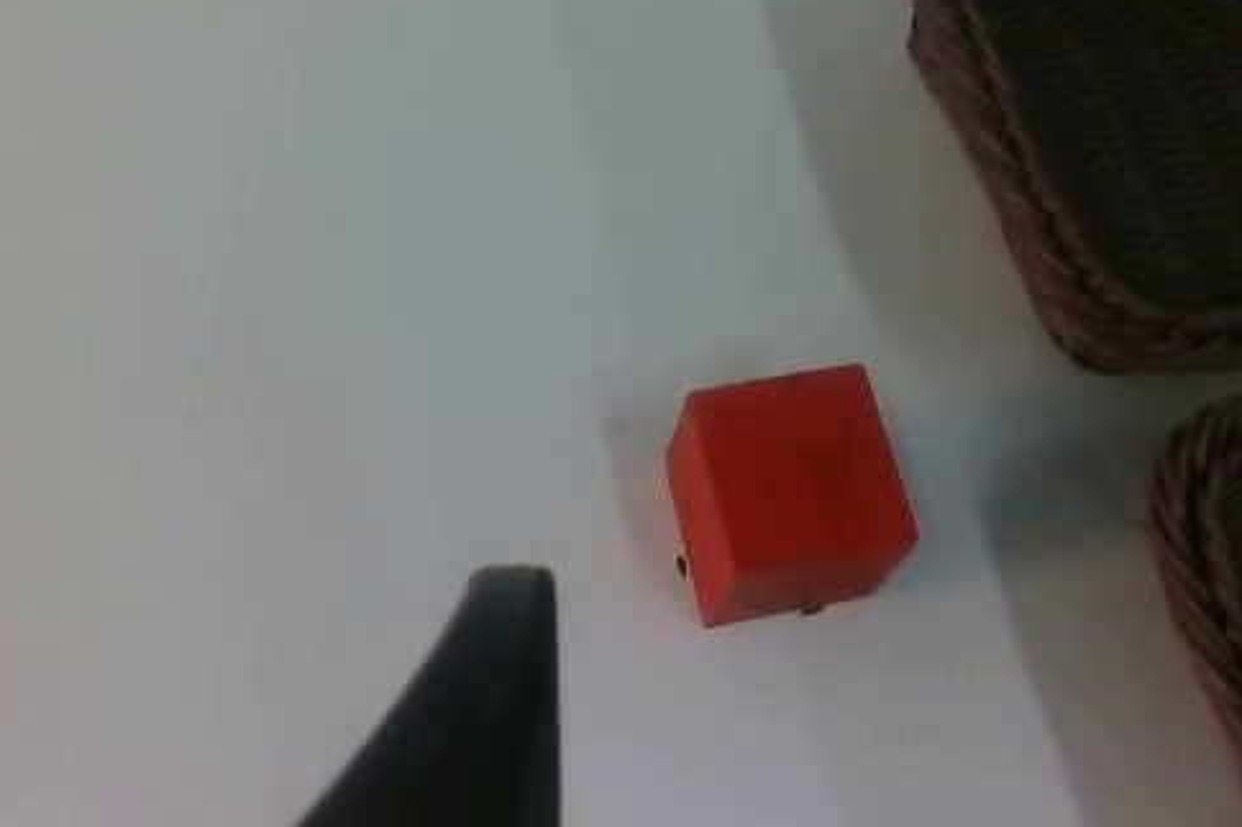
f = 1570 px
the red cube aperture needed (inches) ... 2.5
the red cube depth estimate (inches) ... 15.4
